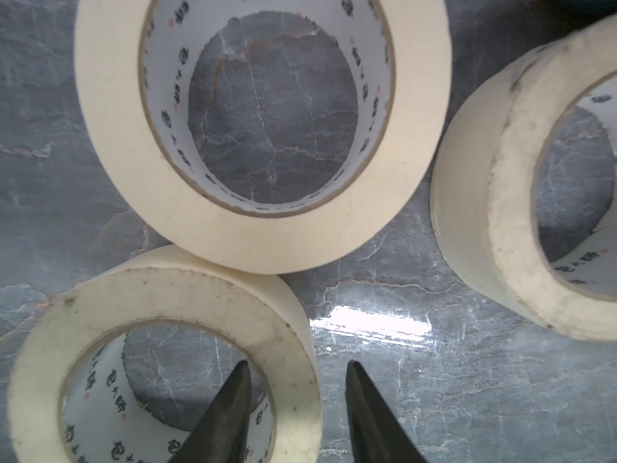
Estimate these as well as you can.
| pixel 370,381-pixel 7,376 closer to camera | pixel 370,381 |
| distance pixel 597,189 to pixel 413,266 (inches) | 3.9 |
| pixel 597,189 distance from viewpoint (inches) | 5.4 |
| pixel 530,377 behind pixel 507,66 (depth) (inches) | 1.6 |
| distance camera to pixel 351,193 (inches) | 3.5 |
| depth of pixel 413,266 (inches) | 5.3 |
